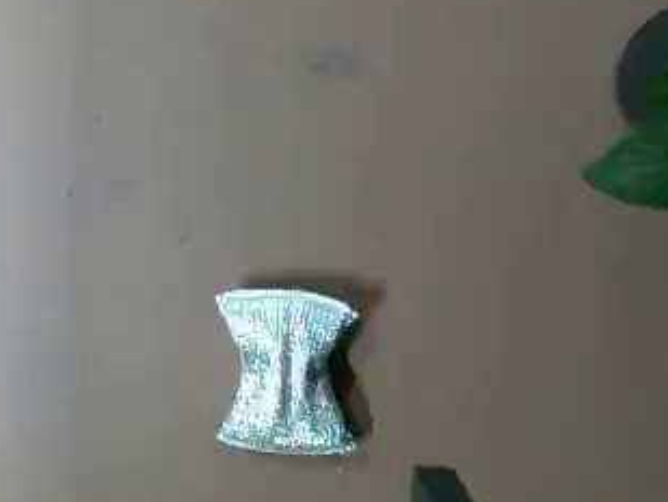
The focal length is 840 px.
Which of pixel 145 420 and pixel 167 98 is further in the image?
pixel 145 420

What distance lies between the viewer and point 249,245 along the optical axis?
565 mm

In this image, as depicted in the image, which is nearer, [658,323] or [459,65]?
[459,65]

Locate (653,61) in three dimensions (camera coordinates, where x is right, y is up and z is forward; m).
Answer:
(0.190, 0.115, 0.524)

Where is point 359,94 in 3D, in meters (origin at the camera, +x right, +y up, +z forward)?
(0.016, 0.102, 0.543)

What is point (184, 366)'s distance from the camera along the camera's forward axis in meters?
0.584

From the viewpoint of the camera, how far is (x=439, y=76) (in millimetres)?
541

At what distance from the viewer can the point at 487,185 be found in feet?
1.824

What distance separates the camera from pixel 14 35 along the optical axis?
1.751ft

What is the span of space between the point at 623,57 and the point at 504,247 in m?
0.139

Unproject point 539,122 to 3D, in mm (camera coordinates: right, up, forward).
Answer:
(128, 83, 547)

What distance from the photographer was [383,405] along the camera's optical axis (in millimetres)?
589

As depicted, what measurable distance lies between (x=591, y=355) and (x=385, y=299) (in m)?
0.137

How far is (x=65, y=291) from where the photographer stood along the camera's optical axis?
1.880ft

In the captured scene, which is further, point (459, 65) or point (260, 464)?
point (260, 464)

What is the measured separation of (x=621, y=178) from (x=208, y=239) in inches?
13.18

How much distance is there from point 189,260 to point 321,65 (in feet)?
0.519

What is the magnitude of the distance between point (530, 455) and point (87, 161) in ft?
1.177

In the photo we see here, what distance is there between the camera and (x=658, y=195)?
28.2 cm

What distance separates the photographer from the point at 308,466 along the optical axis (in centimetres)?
59.9

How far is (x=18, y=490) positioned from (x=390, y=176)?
35.3cm
